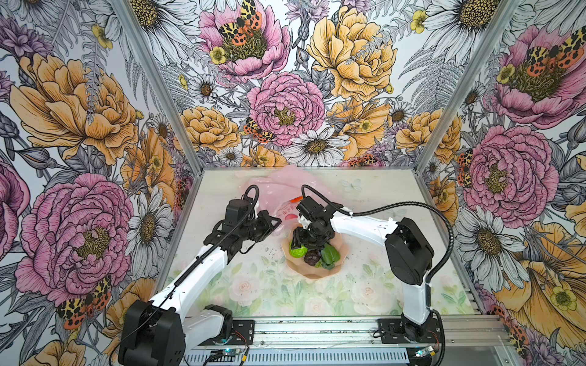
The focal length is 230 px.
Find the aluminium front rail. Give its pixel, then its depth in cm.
(317, 334), 76.2 cm
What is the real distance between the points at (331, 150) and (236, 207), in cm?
72.0
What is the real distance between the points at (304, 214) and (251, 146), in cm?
58.2
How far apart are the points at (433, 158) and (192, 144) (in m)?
1.220
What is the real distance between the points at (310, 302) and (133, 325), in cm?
54.7
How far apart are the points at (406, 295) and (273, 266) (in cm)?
48.2
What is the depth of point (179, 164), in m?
1.100
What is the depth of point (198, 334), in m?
0.540
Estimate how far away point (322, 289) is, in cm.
84.5
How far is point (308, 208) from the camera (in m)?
0.744
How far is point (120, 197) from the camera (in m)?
0.734
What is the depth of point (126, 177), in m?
0.762
